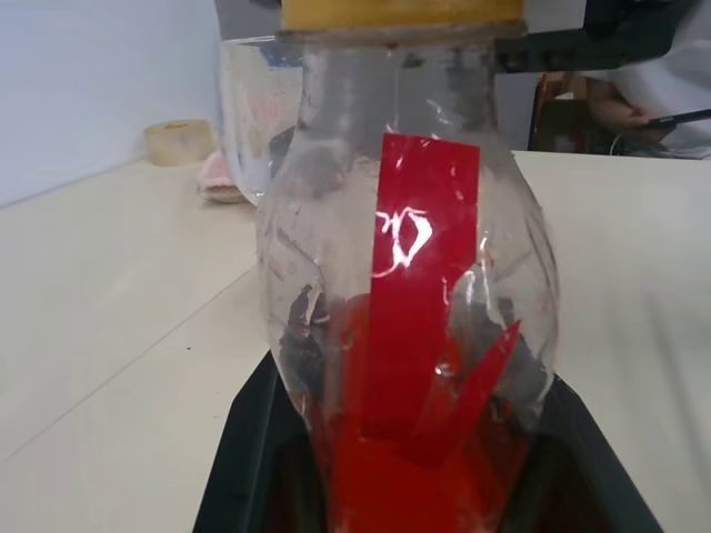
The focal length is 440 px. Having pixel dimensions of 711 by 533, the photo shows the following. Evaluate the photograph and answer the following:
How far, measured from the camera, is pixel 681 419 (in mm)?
218

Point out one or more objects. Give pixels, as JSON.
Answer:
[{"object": "small clear bottle", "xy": [406, 334]}, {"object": "red drink", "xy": [422, 489]}]

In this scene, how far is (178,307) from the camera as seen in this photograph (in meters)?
0.333

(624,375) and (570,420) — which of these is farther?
(624,375)

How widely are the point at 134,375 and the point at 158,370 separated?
0.56 inches

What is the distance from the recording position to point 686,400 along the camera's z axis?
0.748ft

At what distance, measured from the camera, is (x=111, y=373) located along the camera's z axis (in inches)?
10.78

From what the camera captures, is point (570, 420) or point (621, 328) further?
point (621, 328)

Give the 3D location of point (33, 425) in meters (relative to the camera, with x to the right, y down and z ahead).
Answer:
(-0.180, 0.087, 0.242)

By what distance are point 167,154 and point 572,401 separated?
731 millimetres

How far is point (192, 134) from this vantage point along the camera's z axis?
689 millimetres

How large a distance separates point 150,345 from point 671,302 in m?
0.358

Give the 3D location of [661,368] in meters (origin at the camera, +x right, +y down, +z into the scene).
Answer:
(0.174, 0.056, 0.249)

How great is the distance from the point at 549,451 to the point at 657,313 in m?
0.283

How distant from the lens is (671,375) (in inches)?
9.55

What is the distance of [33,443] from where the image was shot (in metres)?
0.232

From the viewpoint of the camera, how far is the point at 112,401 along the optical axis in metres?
0.254

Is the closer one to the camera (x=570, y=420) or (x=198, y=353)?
(x=570, y=420)
